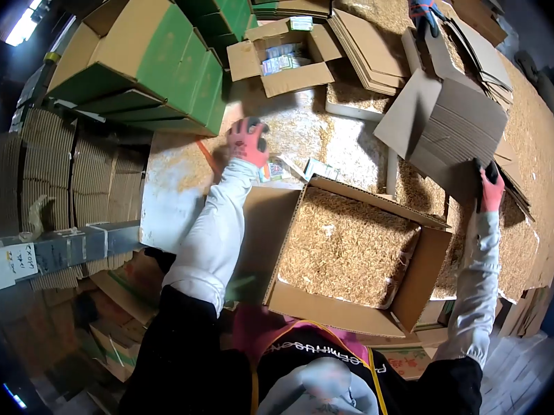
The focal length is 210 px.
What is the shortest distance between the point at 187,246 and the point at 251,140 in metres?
0.238

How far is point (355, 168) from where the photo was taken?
1.823 feet

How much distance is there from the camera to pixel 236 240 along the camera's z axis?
36.0 cm

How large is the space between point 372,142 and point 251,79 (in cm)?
40.9

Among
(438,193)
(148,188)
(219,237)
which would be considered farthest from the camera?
(148,188)

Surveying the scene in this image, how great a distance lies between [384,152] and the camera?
54.2 cm

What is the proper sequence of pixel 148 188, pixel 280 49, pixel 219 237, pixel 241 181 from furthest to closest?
pixel 148 188 > pixel 280 49 > pixel 241 181 > pixel 219 237

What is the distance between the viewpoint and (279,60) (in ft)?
1.739

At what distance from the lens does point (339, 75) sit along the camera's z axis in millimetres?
461

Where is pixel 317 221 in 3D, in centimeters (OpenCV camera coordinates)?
(7.1, 2.5, 36.7)

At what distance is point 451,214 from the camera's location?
44.7 cm

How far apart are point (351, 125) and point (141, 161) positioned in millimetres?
798

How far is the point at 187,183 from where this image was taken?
1.983 ft

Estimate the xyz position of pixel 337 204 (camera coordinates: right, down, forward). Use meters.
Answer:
(0.106, -0.005, 0.366)

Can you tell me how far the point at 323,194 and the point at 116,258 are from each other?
87.4 cm

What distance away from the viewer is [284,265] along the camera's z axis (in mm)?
373

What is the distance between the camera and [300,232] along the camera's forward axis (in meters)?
0.370

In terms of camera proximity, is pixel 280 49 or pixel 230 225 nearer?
pixel 230 225

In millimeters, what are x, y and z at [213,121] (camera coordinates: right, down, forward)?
(-173, -235, 531)

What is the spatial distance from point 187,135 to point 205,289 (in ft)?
1.637

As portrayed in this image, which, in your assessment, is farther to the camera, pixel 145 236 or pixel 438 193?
pixel 145 236

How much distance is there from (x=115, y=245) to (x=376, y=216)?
0.695 m

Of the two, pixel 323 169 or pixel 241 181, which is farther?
pixel 323 169
